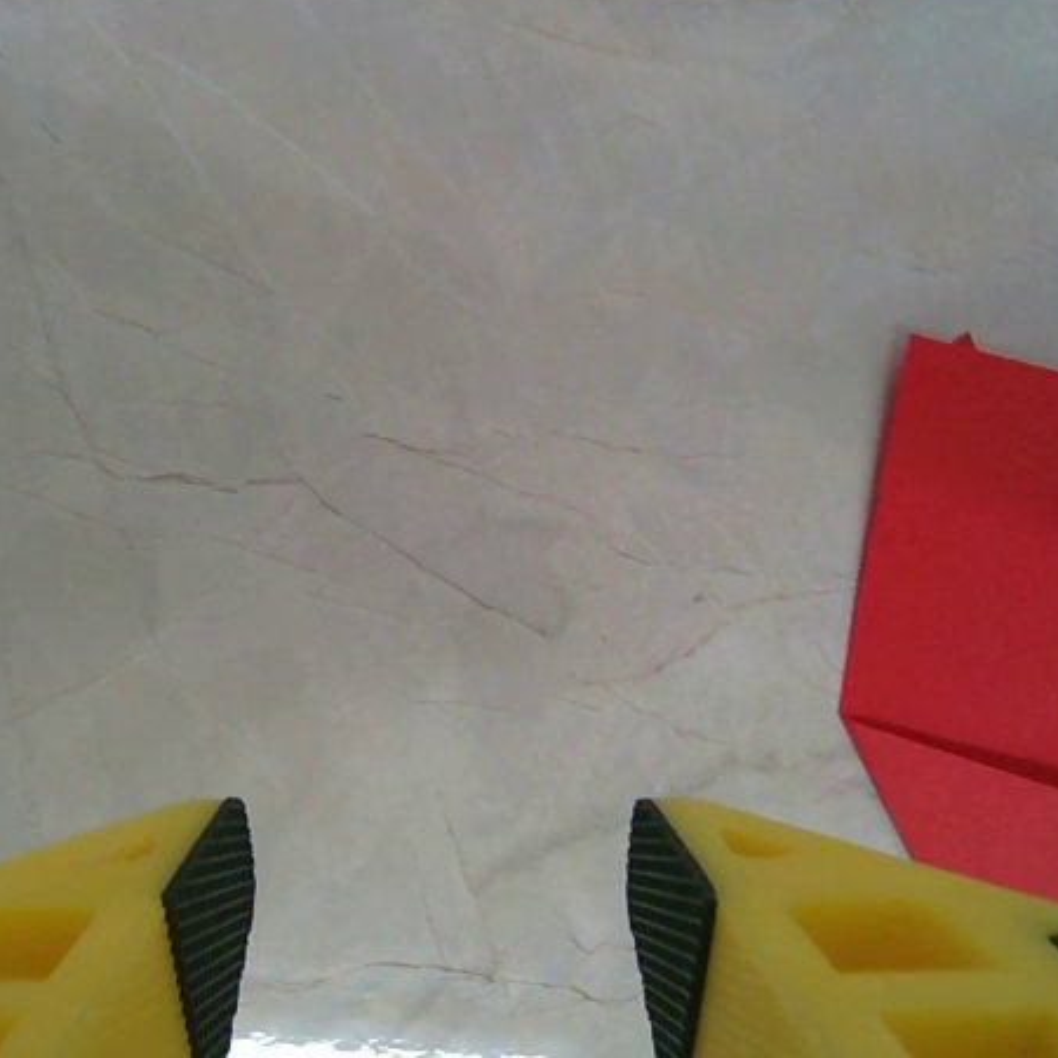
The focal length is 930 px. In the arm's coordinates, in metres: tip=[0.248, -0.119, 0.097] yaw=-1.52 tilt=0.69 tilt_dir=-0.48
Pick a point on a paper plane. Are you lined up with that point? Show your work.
Paper plane: pixel (1033, 612)
Spot straight below the gripper: (262, 744)
Gap right in the image ≈ 0.189 m
Gap up in the image ≈ 0.021 m
Image right, in the arm's axes = (cos(yaw), sin(yaw)) = (cos(-1.52), sin(-1.52)) = (0.051, -0.999)
Image up, in the arm's axes = (-sin(yaw), cos(yaw)) = (0.999, 0.051)
Move = gap right × image right + gap up × image up = 0.189 × (0.051, -0.999) + 0.021 × (0.999, 0.051) = (0.031, -0.188) m
Target = tip + move = (0.248, -0.119) + (0.031, -0.188) = (0.279, -0.307) m
Distance to move = √(0.031² + (-0.188)²) = 0.191 m
Lined up (within 0.02 m)? 0.191 ≥ 0.02, so no
